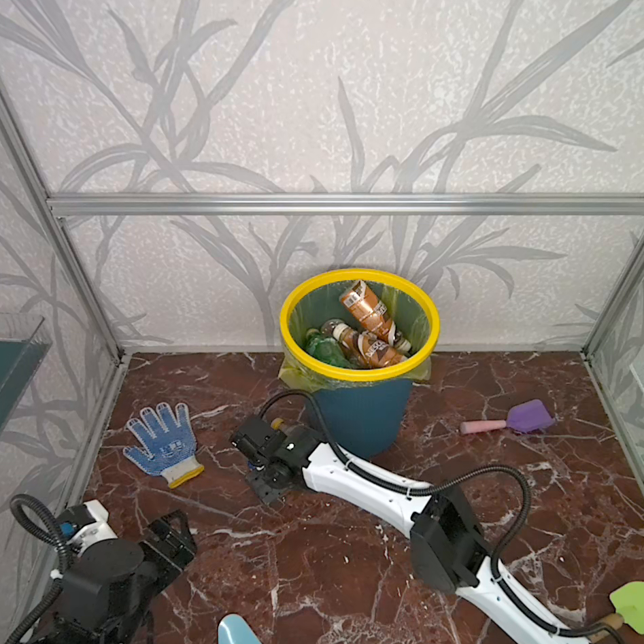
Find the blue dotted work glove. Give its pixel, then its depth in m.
(171, 452), 1.045 m
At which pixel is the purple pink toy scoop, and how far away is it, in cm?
(527, 417), 110.2 cm
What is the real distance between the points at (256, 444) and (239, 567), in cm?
26.3
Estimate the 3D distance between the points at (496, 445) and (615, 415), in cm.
33.7
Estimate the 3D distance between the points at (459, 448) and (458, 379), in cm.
20.0
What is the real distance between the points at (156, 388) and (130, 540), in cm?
70.9
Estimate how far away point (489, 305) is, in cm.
120.0
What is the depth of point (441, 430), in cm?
109.5
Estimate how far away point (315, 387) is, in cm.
83.1
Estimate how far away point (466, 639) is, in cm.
81.6
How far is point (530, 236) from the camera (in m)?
1.062
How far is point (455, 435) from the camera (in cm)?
107.9
